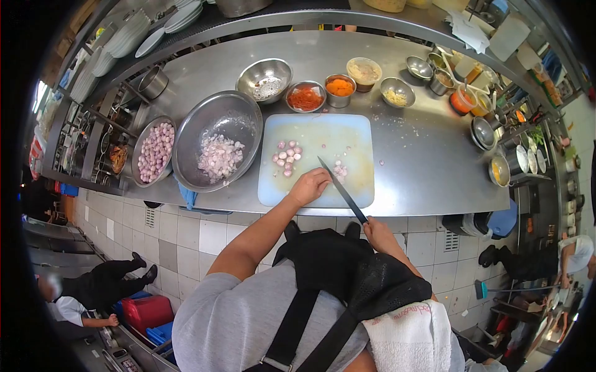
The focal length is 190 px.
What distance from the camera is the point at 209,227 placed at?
4.748 ft

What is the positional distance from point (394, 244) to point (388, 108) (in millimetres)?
548

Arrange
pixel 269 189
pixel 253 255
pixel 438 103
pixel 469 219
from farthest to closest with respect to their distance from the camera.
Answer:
pixel 469 219 → pixel 438 103 → pixel 269 189 → pixel 253 255

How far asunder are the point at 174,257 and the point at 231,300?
1815 millimetres

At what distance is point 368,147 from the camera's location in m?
0.647

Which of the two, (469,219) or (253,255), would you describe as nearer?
(253,255)

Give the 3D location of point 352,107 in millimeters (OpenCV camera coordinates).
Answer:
(151, -303, 722)

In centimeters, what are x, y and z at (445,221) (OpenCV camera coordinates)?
(116.9, 35.2, 141.3)

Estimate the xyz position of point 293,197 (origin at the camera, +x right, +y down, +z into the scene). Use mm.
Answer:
(-63, 42, 541)

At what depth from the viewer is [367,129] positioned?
657 mm

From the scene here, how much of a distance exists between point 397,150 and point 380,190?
17.5 cm

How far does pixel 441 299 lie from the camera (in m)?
1.296

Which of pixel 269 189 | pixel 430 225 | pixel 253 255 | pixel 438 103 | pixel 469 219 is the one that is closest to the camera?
pixel 253 255

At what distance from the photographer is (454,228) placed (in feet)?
4.623

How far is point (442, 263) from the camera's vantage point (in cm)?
135.1

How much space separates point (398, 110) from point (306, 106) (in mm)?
384

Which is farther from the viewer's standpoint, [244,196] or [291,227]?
[291,227]

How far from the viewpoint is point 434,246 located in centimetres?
138.5

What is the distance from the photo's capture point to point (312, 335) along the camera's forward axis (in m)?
0.152

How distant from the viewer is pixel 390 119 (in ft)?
2.304

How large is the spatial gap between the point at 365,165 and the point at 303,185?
0.761 feet

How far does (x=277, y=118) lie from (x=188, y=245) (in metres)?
1.497

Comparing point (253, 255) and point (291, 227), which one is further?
point (291, 227)
